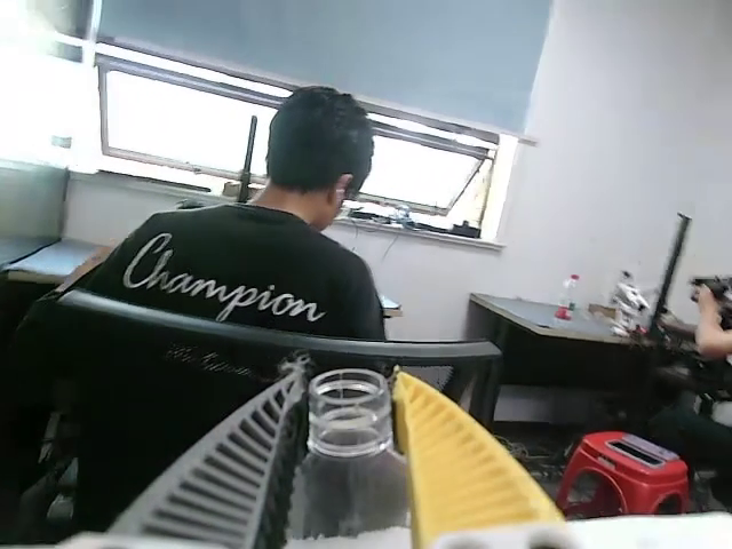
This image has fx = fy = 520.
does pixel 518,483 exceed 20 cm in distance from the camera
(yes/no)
No.
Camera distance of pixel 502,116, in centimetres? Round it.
Close to 245 cm.
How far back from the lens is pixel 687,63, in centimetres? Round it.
Approximately 268 cm.
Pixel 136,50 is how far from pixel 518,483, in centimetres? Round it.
About 233 cm, straight-line.
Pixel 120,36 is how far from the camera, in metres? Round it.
I'd estimate 2.00 m.
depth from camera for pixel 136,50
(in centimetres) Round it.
205 cm.
